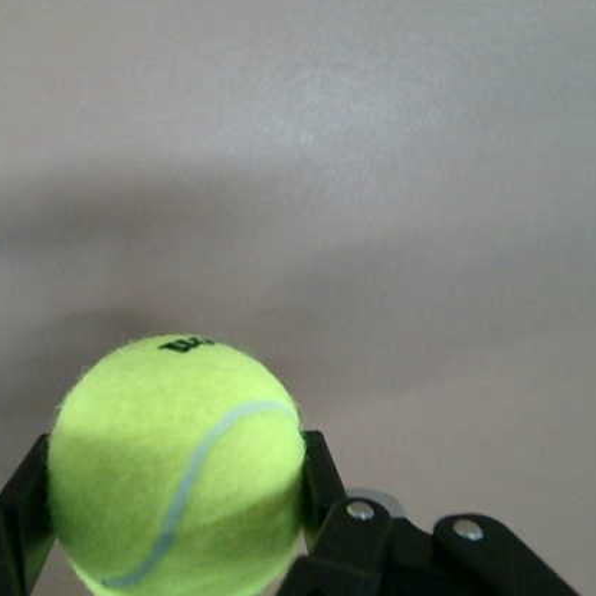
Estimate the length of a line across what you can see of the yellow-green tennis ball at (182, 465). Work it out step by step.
True span ≈ 6.1 cm
Opposite edges: (48, 465), (301, 465)
Span in the image = 301 - 48 = 253 px
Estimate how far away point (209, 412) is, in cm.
12.6
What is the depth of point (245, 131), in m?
0.233
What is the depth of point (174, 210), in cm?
23.7
